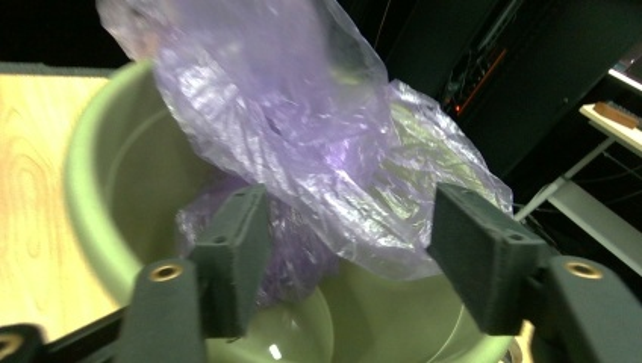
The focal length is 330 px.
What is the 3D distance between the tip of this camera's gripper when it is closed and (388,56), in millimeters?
1531

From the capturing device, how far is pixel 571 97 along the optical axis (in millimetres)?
1358

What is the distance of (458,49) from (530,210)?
949 mm

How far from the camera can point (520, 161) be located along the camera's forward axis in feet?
5.06

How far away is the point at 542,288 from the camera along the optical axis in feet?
0.21

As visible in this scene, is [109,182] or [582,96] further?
[582,96]

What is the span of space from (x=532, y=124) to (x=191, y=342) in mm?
1794

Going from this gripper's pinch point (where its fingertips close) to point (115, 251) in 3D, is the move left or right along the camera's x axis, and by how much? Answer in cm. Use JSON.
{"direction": "left", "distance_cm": 6.5}

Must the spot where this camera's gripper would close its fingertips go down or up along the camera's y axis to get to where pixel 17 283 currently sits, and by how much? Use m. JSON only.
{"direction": "down", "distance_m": 0.070}

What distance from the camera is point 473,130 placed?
192.1 cm

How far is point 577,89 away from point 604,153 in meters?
0.41

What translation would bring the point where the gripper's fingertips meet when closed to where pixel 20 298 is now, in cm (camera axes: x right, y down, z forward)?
(-22.8, 7.9, 12.7)

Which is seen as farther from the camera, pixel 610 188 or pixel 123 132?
pixel 610 188

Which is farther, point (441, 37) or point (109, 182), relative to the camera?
point (441, 37)

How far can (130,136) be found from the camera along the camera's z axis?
15.8 cm

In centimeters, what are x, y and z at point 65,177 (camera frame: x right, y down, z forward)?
(-8.0, -0.1, 10.3)

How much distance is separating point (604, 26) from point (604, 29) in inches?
0.58

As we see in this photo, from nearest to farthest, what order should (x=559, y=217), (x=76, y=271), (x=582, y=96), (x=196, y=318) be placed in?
(x=196, y=318) < (x=76, y=271) < (x=582, y=96) < (x=559, y=217)

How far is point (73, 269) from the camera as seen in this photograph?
26.6 cm

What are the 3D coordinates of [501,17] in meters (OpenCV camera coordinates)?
(0.945, -0.855, 1.699)

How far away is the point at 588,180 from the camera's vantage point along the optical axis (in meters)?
1.63

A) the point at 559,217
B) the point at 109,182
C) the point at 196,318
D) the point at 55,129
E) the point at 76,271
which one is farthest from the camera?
the point at 559,217

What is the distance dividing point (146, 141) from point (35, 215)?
20.2 centimetres

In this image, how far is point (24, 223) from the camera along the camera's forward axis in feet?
0.91

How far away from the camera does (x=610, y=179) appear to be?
5.225 feet

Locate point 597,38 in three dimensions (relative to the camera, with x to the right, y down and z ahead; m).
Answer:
(1.123, -0.580, 1.327)

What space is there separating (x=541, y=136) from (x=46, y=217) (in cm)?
170.4
